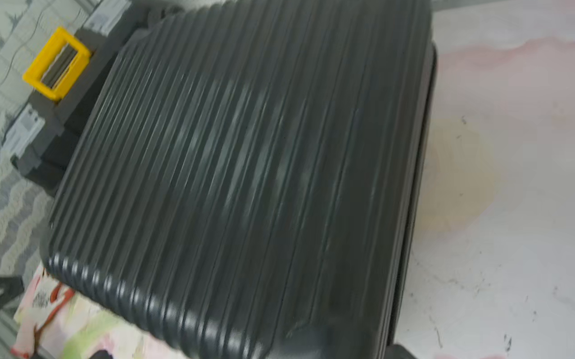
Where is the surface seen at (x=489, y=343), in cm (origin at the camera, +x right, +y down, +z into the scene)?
(19.6, 15.2, 32.5)

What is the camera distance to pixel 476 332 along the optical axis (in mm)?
331

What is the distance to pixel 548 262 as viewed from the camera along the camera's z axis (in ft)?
1.112

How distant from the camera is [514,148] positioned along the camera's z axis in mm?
395

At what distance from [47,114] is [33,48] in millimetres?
248

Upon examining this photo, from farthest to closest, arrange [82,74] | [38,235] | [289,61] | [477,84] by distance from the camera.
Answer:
[38,235], [82,74], [477,84], [289,61]

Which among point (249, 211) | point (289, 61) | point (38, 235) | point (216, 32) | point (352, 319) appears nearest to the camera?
point (352, 319)

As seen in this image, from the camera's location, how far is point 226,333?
18.9cm

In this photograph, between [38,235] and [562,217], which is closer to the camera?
[562,217]

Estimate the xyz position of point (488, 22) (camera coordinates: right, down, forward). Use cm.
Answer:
(27.2, -20.1, 47.6)

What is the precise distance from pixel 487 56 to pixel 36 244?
0.961 meters

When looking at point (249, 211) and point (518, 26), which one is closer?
point (249, 211)

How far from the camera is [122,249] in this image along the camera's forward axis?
0.242 m

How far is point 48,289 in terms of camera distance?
0.560 meters

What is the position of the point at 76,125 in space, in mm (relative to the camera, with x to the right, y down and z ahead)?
(-402, -96, 528)

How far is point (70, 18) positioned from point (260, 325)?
0.867 metres

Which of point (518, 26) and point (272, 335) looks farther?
point (518, 26)

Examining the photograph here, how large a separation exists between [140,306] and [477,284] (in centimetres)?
33.8

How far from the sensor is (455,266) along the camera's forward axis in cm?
36.2

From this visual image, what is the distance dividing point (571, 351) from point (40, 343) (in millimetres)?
796

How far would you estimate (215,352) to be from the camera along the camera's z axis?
0.192 m

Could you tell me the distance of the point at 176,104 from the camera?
0.937 feet

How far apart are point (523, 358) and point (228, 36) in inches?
15.82
